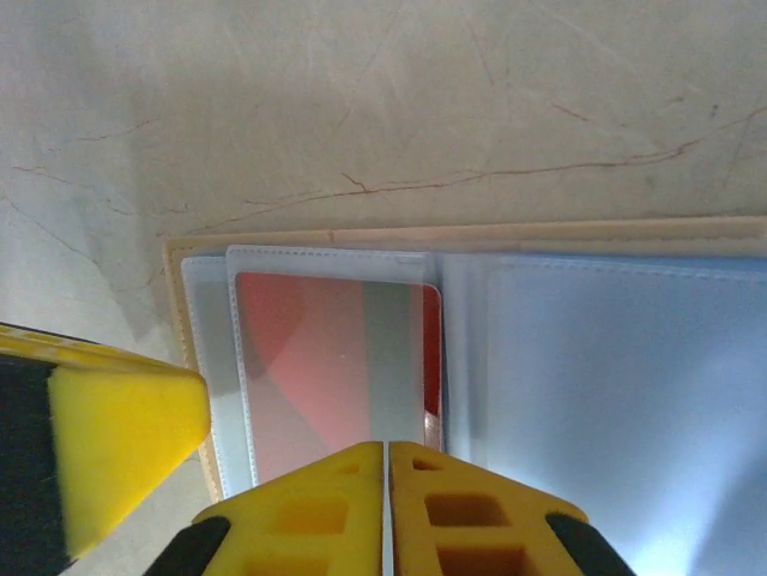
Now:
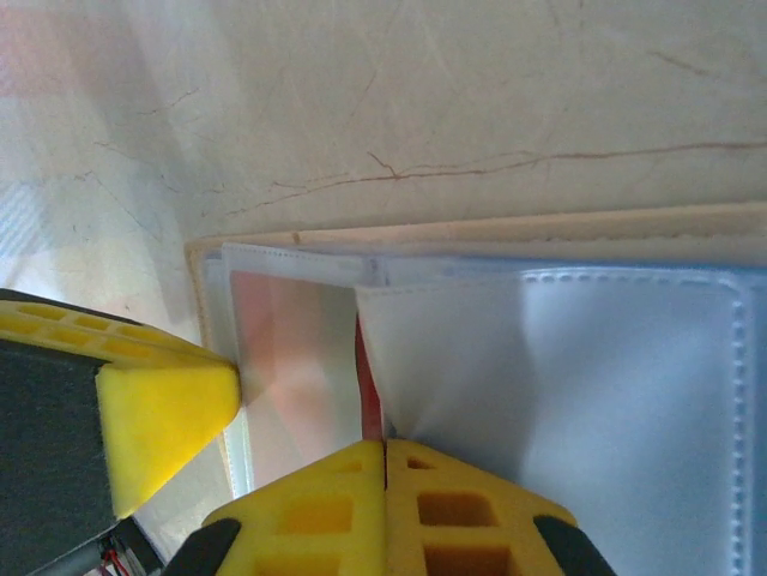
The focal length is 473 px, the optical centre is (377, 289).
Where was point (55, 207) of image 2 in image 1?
out of view
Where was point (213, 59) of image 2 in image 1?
[181, 93]
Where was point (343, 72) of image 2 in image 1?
[318, 109]
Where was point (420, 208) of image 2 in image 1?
[387, 215]
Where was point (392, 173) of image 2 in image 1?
[363, 189]
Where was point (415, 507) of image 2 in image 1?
on the gripper
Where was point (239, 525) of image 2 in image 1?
on the gripper
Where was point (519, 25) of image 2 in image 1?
[465, 83]
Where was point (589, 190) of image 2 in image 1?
[518, 196]
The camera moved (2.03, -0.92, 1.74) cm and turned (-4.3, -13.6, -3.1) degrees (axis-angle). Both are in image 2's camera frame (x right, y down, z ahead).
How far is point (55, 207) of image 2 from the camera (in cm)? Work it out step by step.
Match in image 1: out of view, so can't triangulate
Depth: about 24.8 cm
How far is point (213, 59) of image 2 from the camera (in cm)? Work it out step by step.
Match in image 1: (181, 93)
Lens distortion: small
With the camera's turn undone = (181, 93) rotated by (4.3, 13.6, 3.1) degrees = (310, 57)
Shift in x = 310 - 213 = 97 px
Pixels from centre = 310 - 377 = -67 px
Depth = (focal length * move right - pixels from centre * move ahead) / shift = (473 * 2.03 - (-67) * 1.74) / 97 = (960.19 - (-116.58)) / 97 = 1076.77 / 97 = 11.1 cm
